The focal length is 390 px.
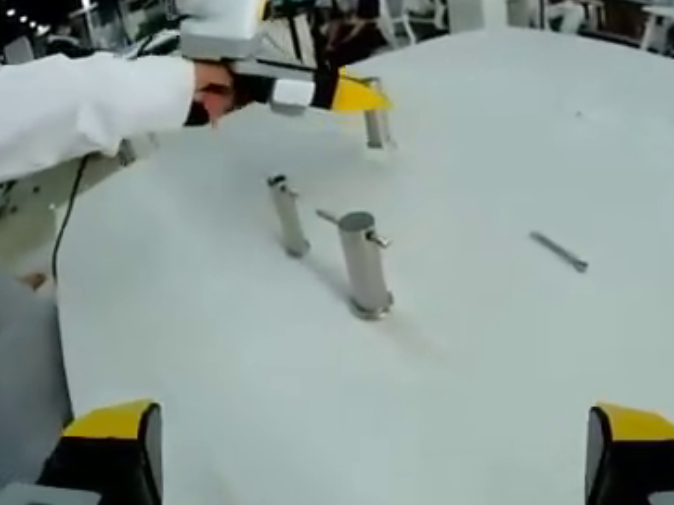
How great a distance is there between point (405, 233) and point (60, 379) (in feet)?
1.011

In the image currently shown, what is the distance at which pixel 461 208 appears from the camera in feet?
0.983

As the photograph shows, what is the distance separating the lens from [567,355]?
0.182m

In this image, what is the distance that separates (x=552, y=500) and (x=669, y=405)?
8.3 centimetres

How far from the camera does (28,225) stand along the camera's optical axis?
232.5cm

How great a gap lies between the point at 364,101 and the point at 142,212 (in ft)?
0.912

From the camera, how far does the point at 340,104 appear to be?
30.6cm

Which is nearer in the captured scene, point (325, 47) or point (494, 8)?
point (325, 47)

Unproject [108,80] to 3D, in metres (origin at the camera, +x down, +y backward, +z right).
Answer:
(-0.130, -0.246, -0.179)

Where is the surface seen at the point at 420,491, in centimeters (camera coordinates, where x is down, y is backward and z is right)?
(10.7, -14.9, 3.6)

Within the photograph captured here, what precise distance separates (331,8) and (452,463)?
254.1 centimetres

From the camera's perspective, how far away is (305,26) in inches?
78.99

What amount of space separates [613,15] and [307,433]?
16.464 feet

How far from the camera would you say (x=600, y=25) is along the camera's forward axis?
3097 mm

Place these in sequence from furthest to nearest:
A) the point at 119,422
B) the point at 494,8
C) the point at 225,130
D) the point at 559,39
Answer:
1. the point at 494,8
2. the point at 559,39
3. the point at 225,130
4. the point at 119,422

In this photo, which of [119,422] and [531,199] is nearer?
[119,422]

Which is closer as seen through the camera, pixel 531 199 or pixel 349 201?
pixel 531 199

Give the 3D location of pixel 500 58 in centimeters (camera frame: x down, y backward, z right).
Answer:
(-36.7, -63.5, 30.8)

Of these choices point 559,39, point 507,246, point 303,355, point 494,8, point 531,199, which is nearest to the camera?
point 303,355

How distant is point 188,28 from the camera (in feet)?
0.859

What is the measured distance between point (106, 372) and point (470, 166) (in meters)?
0.351

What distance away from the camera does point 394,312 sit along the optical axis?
234 mm

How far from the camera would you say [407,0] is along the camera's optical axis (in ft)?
8.384
